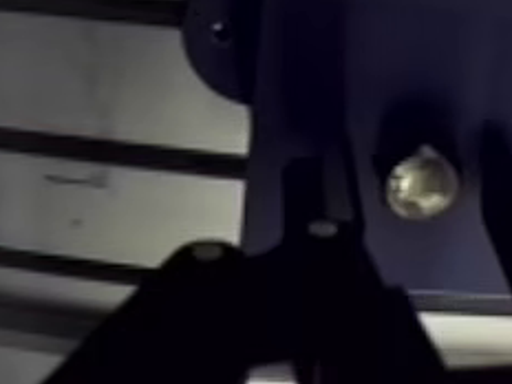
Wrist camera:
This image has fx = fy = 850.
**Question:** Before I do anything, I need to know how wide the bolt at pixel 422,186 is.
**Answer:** 0.016 metres

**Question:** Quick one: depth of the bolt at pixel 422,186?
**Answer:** 0.176 metres

